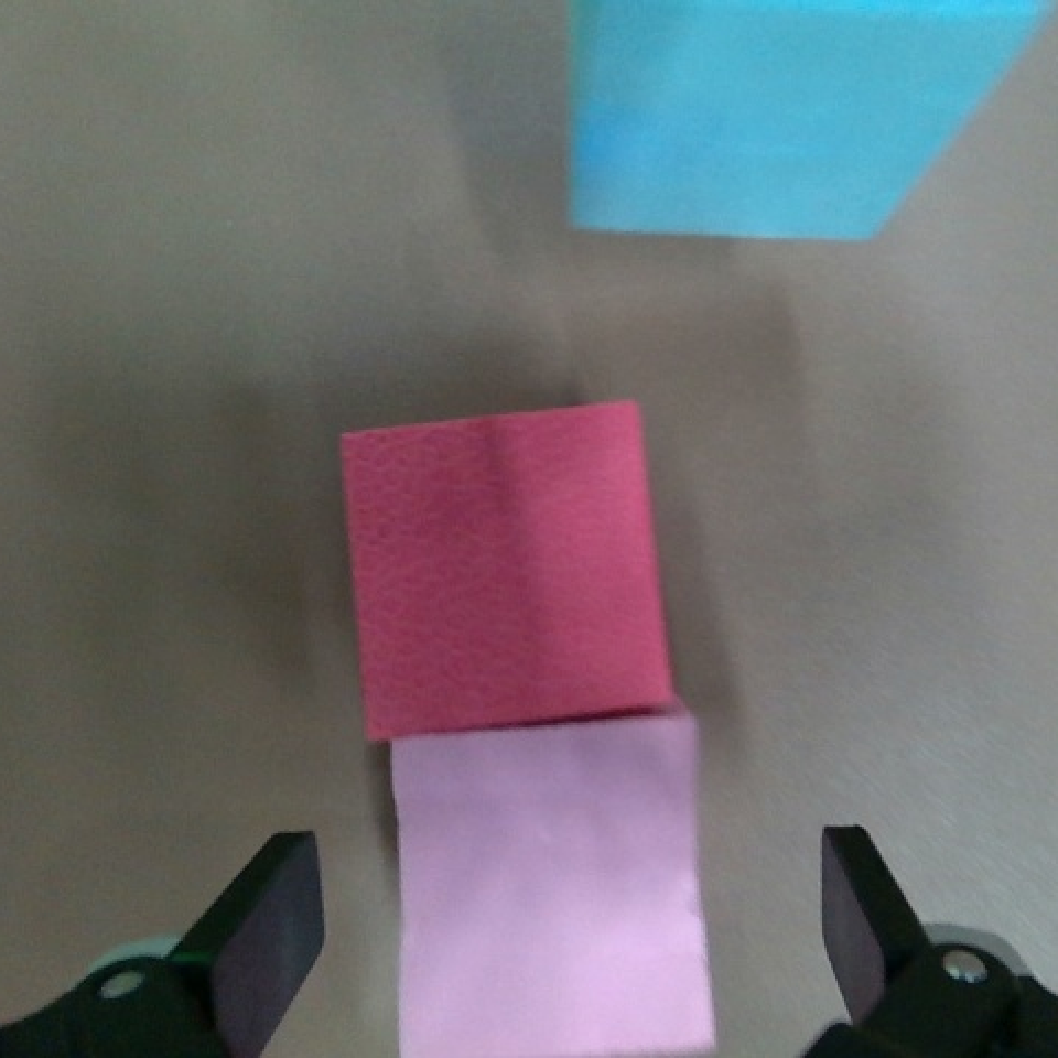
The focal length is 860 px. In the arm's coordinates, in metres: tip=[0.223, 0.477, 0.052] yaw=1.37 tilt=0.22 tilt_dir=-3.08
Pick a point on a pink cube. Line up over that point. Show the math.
Pink cube: at (549, 880)
Going straight down, the gripper lands at: (573, 842)
Offset right in the picture ≈ -0.004 m
Offset up in the picture ≈ -0.006 m
Picture right, in the arm's axes = (cos(yaw), sin(yaw)) = (cos(1.37), sin(1.37)) = (0.199, 0.980)
Picture up, in the arm's axes = (-sin(yaw), cos(yaw)) = (-0.980, 0.199)
Move = offset right × picture right + offset up × picture up = -0.004 × (0.199, 0.980) + (-0.006) × (-0.980, 0.199) = (0.005, -0.005) m
New position = tip + move = (0.223, 0.477) + (0.005, -0.005) = (0.228, 0.472) m
Length of the move = √(0.005² + (-0.005)²) = 0.007 m
Lined up before moving (within 0.02 m)? 0.007 < 0.02, so yes
